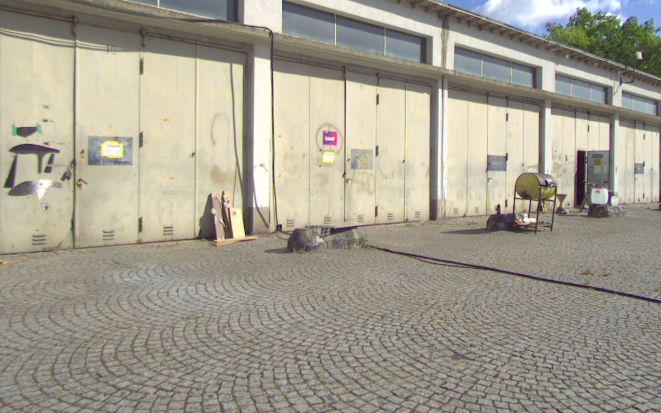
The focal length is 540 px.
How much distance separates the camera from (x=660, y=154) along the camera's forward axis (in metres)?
26.4

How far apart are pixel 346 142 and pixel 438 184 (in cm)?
354

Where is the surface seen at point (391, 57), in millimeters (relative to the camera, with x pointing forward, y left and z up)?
(12785, -1449, 3419)

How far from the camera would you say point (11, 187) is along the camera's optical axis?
7.99 meters

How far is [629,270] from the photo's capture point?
8.09m

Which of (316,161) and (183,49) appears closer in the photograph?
(183,49)

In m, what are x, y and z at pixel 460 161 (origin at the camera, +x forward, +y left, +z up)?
(15.63, -3.74, 1.25)

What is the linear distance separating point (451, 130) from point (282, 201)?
244 inches

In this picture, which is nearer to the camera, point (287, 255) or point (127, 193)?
point (287, 255)

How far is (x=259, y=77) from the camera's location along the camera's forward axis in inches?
422

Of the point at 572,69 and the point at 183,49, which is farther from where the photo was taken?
the point at 572,69

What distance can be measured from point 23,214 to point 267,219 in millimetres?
4452

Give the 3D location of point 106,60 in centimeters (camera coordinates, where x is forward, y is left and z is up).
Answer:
(882, 374, 235)

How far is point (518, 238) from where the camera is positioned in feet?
37.0

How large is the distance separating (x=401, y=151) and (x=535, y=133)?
693 cm

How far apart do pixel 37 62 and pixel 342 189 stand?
6.77 meters

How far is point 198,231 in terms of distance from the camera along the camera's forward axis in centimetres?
1011

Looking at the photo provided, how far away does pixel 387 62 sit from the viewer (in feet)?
42.8

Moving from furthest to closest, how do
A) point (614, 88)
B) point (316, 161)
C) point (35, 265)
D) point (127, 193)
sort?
point (614, 88)
point (316, 161)
point (127, 193)
point (35, 265)

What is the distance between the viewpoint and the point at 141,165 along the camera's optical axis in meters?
9.32

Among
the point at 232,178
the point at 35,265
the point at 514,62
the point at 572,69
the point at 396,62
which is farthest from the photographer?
the point at 572,69

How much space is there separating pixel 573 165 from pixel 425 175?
28.4 ft

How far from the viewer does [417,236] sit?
11135 mm
